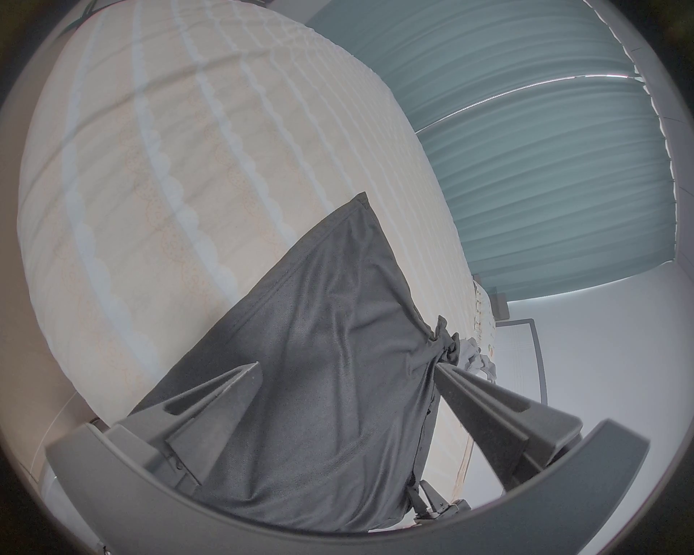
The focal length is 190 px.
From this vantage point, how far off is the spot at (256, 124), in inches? About 6.4 in from the camera.
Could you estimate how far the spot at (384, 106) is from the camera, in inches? Roughly 23.1 in from the viewpoint.
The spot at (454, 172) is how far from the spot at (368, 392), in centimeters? Approximately 159.4 cm.
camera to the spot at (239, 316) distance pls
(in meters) Its depth is about 0.126 m.
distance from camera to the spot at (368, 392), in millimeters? Roughly 219 mm from the viewpoint.
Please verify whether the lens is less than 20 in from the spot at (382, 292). Yes
